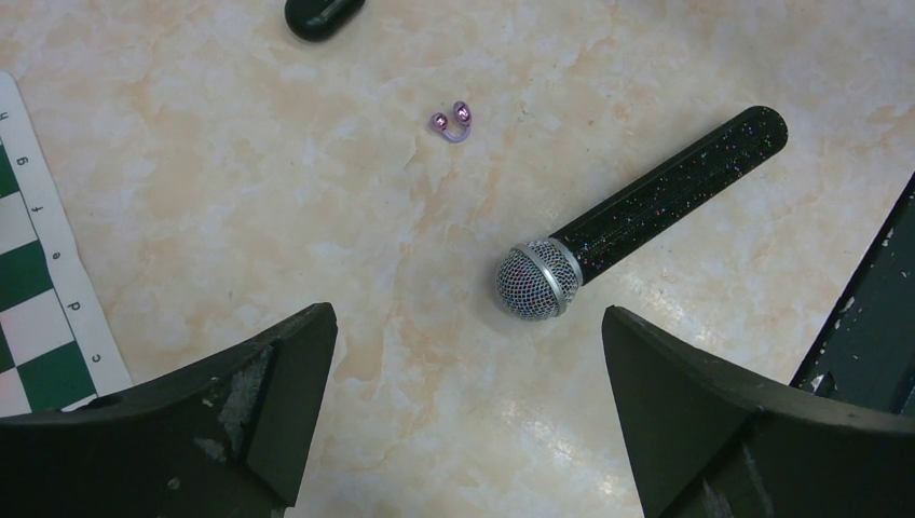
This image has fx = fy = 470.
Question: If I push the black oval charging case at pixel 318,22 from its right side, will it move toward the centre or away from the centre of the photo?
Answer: away from the centre

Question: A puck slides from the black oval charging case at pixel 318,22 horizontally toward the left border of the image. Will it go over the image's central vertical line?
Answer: no

